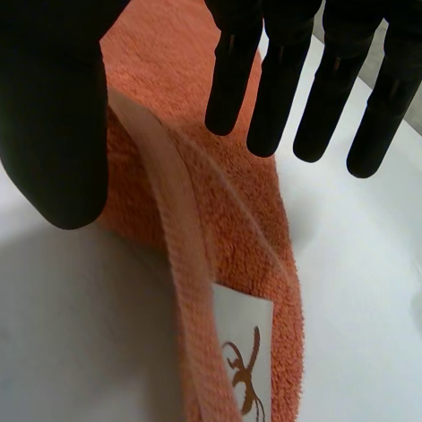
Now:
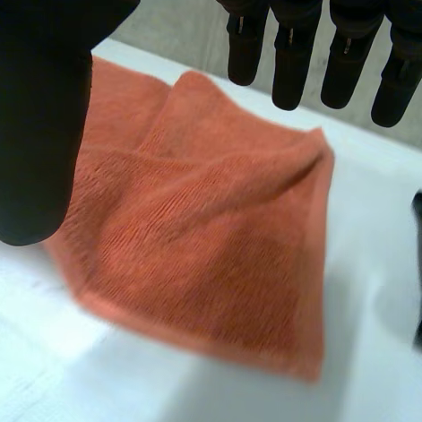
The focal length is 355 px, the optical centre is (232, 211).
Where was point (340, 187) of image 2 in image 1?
[395, 179]
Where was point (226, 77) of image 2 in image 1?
hidden
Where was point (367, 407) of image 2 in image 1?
[396, 396]
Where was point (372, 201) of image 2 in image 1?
[420, 204]
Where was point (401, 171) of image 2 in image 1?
out of view
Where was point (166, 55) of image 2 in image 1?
out of view
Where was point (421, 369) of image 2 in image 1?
out of view
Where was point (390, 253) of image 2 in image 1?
out of view
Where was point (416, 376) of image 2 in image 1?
out of view
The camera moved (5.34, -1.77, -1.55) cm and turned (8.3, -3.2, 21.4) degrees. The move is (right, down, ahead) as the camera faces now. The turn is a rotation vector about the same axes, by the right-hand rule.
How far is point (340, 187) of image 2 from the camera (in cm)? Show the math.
Same point in image 1: (395, 179)
Lens distortion: small
Corrected for the turn = (395, 179) rotated by (-8.3, 3.2, -21.4) degrees = (403, 168)
Parallax in x = 403 − 340 = 63 px
Pixels from centre = 403 − 232 = 171 px
Depth = (focal length × move right − pixels from centre × move ahead) ÷ parallax = (355 × 5.34 − 171 × (-1.55)) ÷ 63 = (1895.7 − (-265.05)) ÷ 63 = 2160.75 ÷ 63 = 34.3 cm
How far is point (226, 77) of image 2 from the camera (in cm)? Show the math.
Same point in image 1: hidden, so can't triangulate
Depth by eye ≈ 61.4 cm
